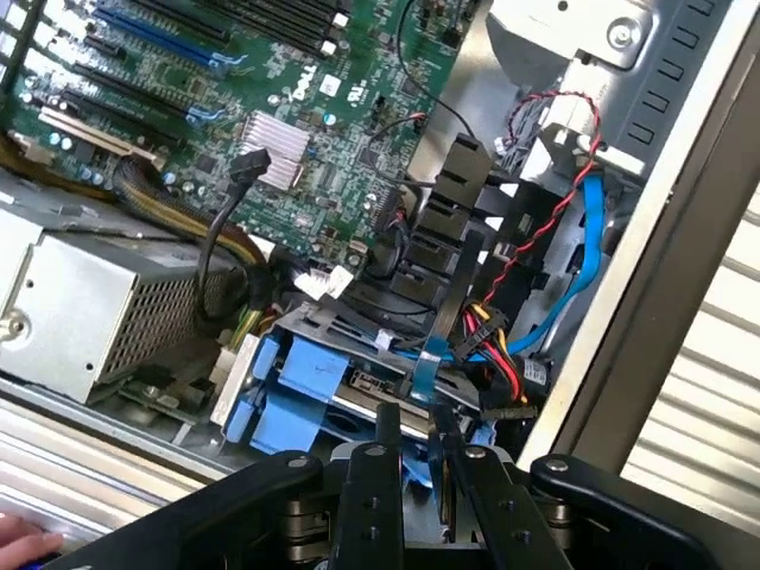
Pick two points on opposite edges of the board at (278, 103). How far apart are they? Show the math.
Physical span ~ 28.4 cm
Edges: (39, 23), (414, 149)
Apparent span = sqrt((414 - 39)**2 + (149 - 23)**2) = 396 px
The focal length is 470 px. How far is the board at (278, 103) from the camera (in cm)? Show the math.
Distance from the camera = focal length * physical span / apparent span = 470 * 28.4 / 396 = 33.7 cm
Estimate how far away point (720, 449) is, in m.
0.380
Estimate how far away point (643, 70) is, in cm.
25.9
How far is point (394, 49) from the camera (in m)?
0.337
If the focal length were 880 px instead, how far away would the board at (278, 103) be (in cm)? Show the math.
Distance from the camera = focal length * physical span / apparent span = 880 * 28.4 / 396 = 63.1 cm
